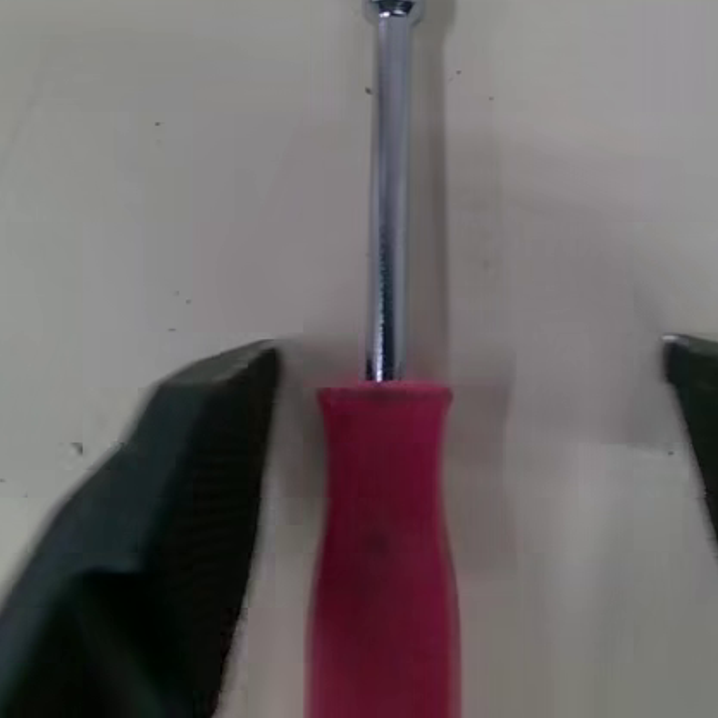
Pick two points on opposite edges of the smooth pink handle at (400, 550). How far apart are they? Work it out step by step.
True size: about 1.6 cm
Edge pixels: (321, 550), (448, 550)
Size in the image = 448 - 321 = 127 px
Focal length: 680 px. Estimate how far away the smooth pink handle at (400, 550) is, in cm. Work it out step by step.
Depth = focal length * true size / size in the image = 680 * 1.6 / 127 = 8.6 cm
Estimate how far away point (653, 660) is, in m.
0.095
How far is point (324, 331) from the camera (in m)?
0.101
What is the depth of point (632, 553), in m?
0.097
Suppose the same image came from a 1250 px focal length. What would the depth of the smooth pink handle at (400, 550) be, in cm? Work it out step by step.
Depth = focal length * true size / size in the image = 1250 * 1.6 / 127 = 15.7 cm
